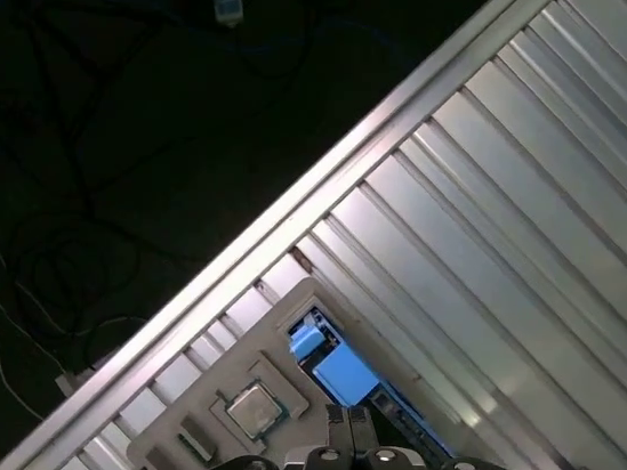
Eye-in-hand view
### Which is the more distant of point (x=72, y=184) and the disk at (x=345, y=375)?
Point (x=72, y=184).

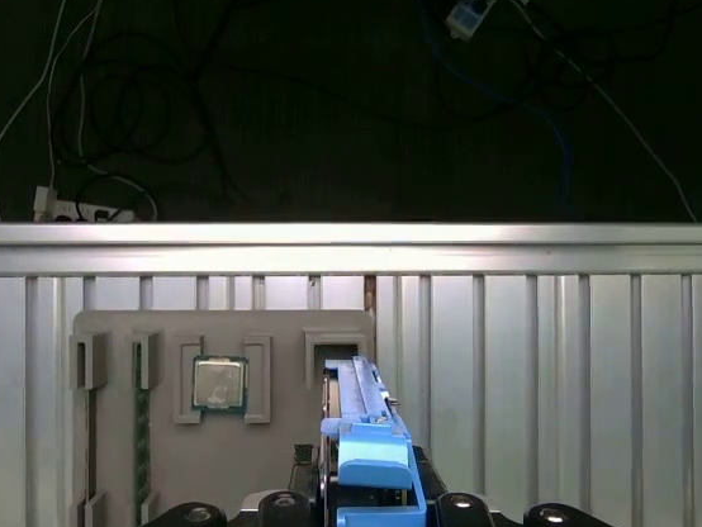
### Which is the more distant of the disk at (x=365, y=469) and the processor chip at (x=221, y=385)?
The processor chip.

